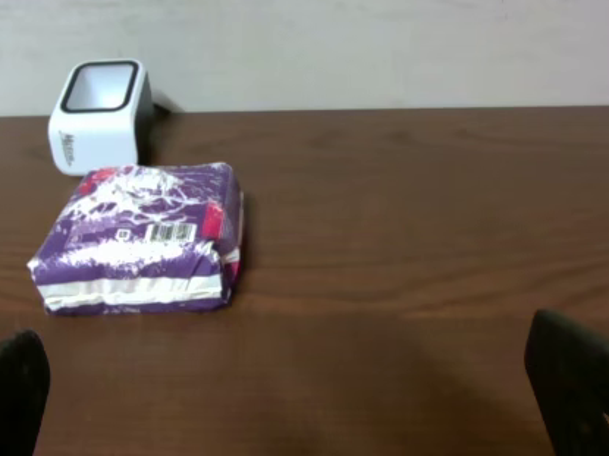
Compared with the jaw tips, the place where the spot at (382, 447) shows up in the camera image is lower.
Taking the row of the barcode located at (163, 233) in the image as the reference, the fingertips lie below it.
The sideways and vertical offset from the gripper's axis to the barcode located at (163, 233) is 73 mm left and 83 mm down.
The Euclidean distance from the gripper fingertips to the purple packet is 223 mm.
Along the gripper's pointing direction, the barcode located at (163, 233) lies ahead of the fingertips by 197 mm.
